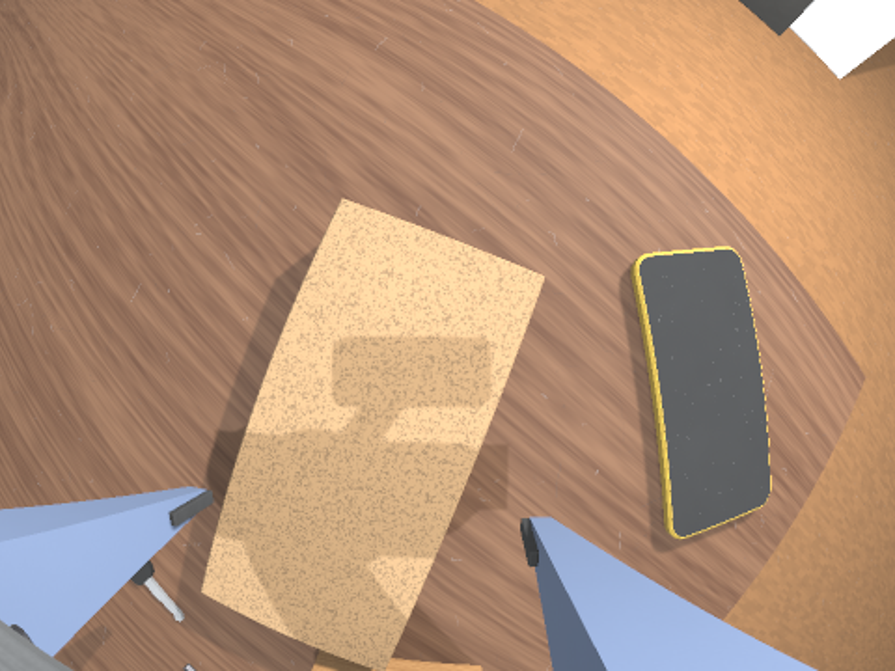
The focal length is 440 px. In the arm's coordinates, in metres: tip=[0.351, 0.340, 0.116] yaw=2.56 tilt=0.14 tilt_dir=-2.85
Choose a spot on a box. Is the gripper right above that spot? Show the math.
Box: pixel (366, 431)
Where the gripper would land: (381, 468)
Offset right in the picture ≈ -0.007 m
Offset up in the picture ≈ 0.016 m
Picture right, in the arm's axes = (cos(yaw), sin(yaw)) = (cos(2.56), sin(2.56)) = (-0.836, 0.549)
Picture up, in the arm's axes = (-sin(yaw), cos(yaw)) = (-0.549, -0.836)
Move = offset right × picture right + offset up × picture up = -0.007 × (-0.836, 0.549) + 0.016 × (-0.549, -0.836) = (-0.003, -0.017) m
New position = tip + move = (0.351, 0.340) + (-0.003, -0.017) = (0.348, 0.323) m
Distance to move = √((-0.003)² + (-0.017)²) = 0.017 m
Lined up (within 0.02 m)? 0.017 < 0.02, so yes
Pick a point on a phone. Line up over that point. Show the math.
Phone: pixel (703, 386)
Where the gripper would land: (381, 468)
Offset right in the picture ≈ 0.166 m
Offset up in the picture ≈ 0.036 m
Picture right, in the arm's axes = (cos(yaw), sin(yaw)) = (cos(2.56), sin(2.56)) = (-0.836, 0.549)
Picture up, in the arm's axes = (-sin(yaw), cos(yaw)) = (-0.549, -0.836)
Move = offset right × picture right + offset up × picture up = 0.166 × (-0.836, 0.549) + 0.036 × (-0.549, -0.836) = (-0.159, 0.061) m
New position = tip + move = (0.351, 0.340) + (-0.159, 0.061) = (0.192, 0.401) m
Distance to move = √((-0.159)² + 0.061²) = 0.170 m
Lined up before the move (within 0.02 m)? 0.170 ≥ 0.02, so no
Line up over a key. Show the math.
Key: pixel (155, 588)
Where the gripper would land: (381, 468)
Offset right in the picture ≈ -0.144 m
Offset up in the picture ≈ -0.096 m
Picture right, in the arm's axes = (cos(yaw), sin(yaw)) = (cos(2.56), sin(2.56)) = (-0.836, 0.549)
Picture up, in the arm's axes = (-sin(yaw), cos(yaw)) = (-0.549, -0.836)
Move = offset right × picture right + offset up × picture up = -0.144 × (-0.836, 0.549) + (-0.096) × (-0.549, -0.836) = (0.173, 0.001) m
New position = tip + move = (0.351, 0.340) + (0.173, 0.001) = (0.524, 0.341) m
Distance to move = √(0.173² + 0.001²) = 0.173 m
Lined up before the move (within 0.02 m)? 0.173 ≥ 0.02, so no
